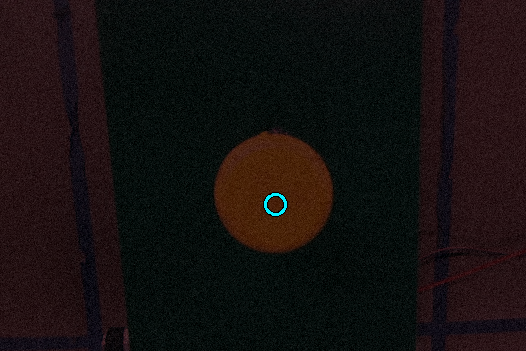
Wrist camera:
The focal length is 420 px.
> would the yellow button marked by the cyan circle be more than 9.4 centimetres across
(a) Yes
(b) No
b
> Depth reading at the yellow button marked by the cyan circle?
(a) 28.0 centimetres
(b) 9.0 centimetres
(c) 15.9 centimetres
c
